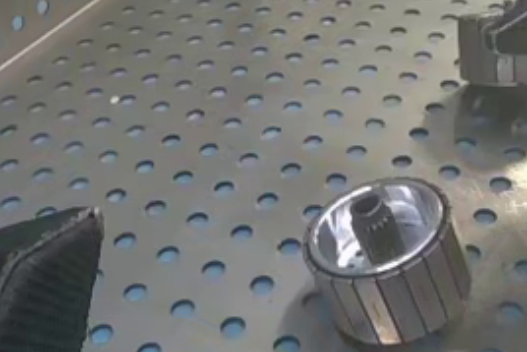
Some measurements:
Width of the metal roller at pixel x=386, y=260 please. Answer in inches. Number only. 1.3
